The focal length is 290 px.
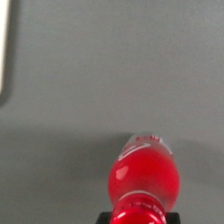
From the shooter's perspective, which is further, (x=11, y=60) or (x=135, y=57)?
(x=11, y=60)

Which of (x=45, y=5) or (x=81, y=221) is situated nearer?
(x=45, y=5)

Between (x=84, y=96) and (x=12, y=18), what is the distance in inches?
5.17

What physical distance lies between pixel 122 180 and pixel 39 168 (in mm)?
261

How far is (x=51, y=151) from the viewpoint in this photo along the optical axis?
0.408 metres

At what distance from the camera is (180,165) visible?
38.2 cm

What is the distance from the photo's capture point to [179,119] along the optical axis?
375 mm

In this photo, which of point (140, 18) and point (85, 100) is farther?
point (85, 100)

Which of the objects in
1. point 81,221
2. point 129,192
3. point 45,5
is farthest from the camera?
point 81,221

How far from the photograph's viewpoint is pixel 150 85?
0.376 meters

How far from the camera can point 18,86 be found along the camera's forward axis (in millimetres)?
404

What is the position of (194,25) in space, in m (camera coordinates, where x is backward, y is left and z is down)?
(-0.358, -0.103, -0.108)

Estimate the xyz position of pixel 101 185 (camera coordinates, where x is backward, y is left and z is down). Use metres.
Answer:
(-0.403, 0.014, 0.101)

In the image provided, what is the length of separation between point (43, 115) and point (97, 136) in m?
0.076

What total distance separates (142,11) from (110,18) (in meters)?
0.041

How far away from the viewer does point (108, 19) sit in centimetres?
37.5

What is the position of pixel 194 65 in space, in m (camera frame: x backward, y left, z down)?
(-0.364, -0.105, -0.059)

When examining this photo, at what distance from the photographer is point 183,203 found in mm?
388

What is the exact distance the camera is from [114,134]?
39.1cm

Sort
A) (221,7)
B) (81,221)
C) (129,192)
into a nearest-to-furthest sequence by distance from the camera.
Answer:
(129,192) → (221,7) → (81,221)

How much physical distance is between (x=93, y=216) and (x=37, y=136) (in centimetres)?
13.5

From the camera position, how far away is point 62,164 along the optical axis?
408 millimetres

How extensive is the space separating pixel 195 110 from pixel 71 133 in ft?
0.546
